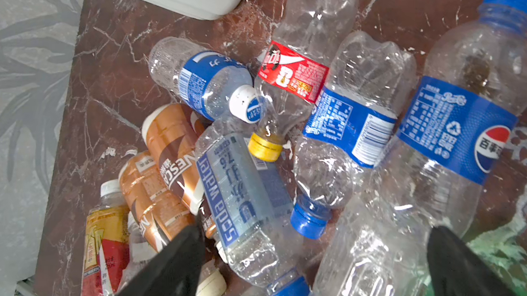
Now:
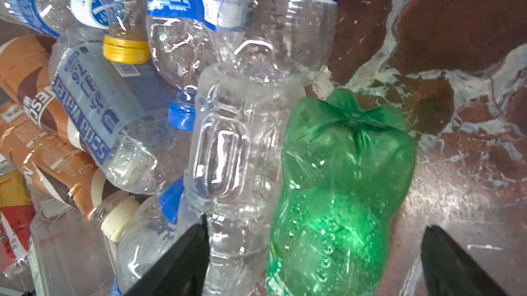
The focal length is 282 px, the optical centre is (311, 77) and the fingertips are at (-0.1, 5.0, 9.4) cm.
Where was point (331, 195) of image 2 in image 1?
out of view
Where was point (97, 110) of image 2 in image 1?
[237, 198]
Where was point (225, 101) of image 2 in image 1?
[379, 247]
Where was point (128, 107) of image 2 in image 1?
[263, 203]
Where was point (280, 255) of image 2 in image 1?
out of view
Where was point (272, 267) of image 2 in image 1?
out of view
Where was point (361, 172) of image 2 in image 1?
out of view
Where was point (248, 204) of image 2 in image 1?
out of view
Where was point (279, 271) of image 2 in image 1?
out of view
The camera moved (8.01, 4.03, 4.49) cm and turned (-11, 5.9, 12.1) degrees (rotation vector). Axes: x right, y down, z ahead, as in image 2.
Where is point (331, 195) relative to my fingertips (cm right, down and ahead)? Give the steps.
In image 1: out of view, so can't triangulate
Depth by eye ≈ 12.0 cm
Right of the camera ≈ 0.8 cm
Down from the camera ≈ 4.7 cm
From the fingertips = (right, down, depth) - fingertips = (0.8, 4.7, 12.0) - (-0.1, 5.0, 9.4) = (0.9, -0.3, 2.6) cm
If I closed now, would that point be between the fingertips? no
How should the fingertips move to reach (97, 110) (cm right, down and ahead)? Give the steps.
In image 1: (237, 198)
Lens distortion: small
Corrected for the turn = (237, 198) rotated by (11, -5.9, -12.1) degrees = (232, 156)
Parallax in x = 232 - 97 = 135 px
Pixels from centre = 232 - 311 = -79 px
Depth = (focal length * move right - pixels from centre * move ahead) / parallax = (282 * 8.01 - (-79) * 4.49) / 135 = (2258.82 - (-354.71)) / 135 = 2613.53 / 135 = 19.4 cm
Right of the camera ≈ -14.7 cm
Down from the camera ≈ 2.1 cm
From the fingertips = (right, down, depth) - fingertips = (-14.7, 2.1, 19.4) - (-0.1, 5.0, 9.4) = (-14.6, -2.9, 10.0) cm
If I closed now, would that point be between the fingertips? no
